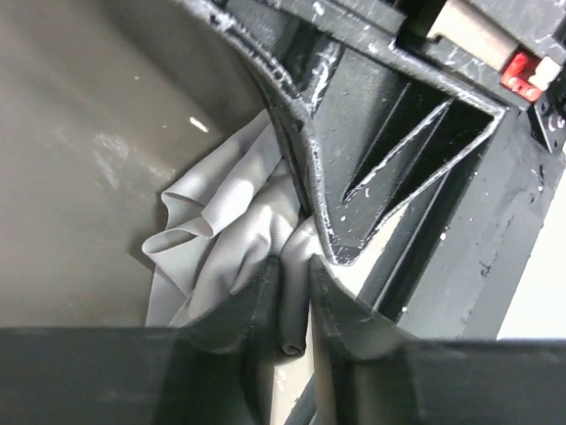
Which has more distance from the camera: the spot at pixel (255, 146) or the spot at pixel (44, 127)?
A) the spot at pixel (44, 127)
B) the spot at pixel (255, 146)
B)
How much distance separates the camera from the grey cloth at (218, 261)?
A) 3.3 cm
B) 6.6 cm
C) 1.7 cm
D) 13.1 cm
D)
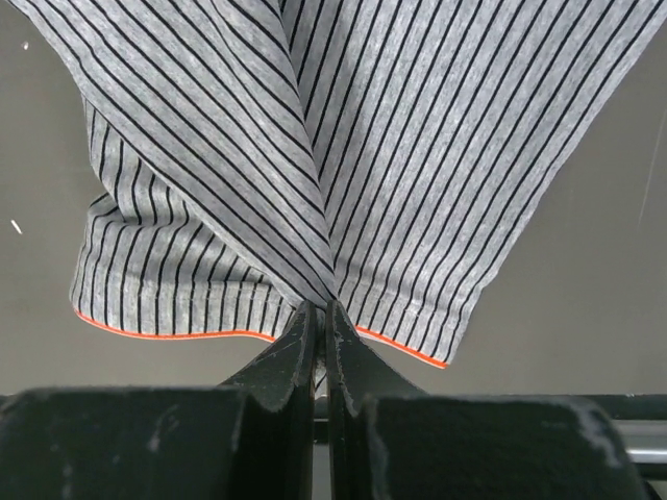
Which has more distance from the camera: the spot at pixel (592, 241) or the spot at pixel (492, 106)?
A) the spot at pixel (492, 106)
B) the spot at pixel (592, 241)
B)
How much distance separates the camera from the spot at pixel (20, 320)?
A) 24.3 cm
B) 39.7 cm
A)
